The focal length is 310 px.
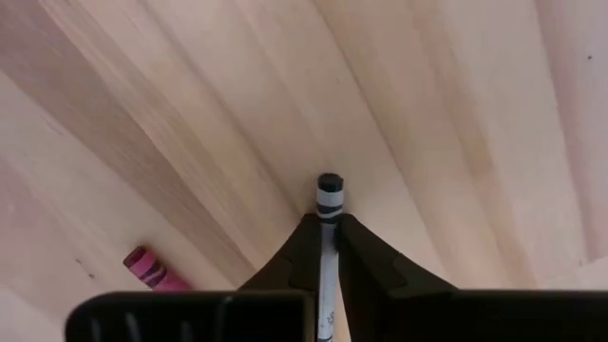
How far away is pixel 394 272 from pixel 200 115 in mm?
70

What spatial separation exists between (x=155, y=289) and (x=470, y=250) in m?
0.121

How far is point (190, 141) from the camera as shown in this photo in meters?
0.098

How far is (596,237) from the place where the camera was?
11.3 centimetres

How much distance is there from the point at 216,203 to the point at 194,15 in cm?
5.8

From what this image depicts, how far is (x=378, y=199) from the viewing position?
106mm

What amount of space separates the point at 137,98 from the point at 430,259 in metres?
0.116

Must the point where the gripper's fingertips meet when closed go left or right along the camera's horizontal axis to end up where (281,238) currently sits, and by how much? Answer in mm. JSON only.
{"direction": "left", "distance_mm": 18}

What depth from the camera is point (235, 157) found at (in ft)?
0.328

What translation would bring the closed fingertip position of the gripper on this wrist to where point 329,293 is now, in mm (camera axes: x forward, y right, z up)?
(4, 0, -26)

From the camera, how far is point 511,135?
97mm

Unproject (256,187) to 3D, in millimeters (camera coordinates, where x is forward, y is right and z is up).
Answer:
(104, -15, -5)

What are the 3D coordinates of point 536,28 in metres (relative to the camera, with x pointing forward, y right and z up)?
(0.085, 0.066, 0.040)

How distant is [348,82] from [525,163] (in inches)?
2.60

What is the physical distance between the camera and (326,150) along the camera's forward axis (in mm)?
99

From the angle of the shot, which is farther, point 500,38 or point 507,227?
point 507,227

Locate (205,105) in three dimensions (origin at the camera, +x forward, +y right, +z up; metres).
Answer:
(0.093, -0.029, 0.020)

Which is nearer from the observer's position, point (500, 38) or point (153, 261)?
point (500, 38)

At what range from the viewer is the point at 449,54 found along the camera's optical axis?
88 millimetres

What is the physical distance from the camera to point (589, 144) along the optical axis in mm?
99

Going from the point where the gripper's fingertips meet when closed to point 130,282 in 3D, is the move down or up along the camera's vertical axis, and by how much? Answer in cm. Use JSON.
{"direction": "down", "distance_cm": 2.4}

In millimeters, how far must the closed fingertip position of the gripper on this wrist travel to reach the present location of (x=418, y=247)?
35

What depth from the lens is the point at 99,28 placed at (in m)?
0.085

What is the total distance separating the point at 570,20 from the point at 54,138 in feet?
0.513

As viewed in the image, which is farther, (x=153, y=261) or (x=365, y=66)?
(x=153, y=261)
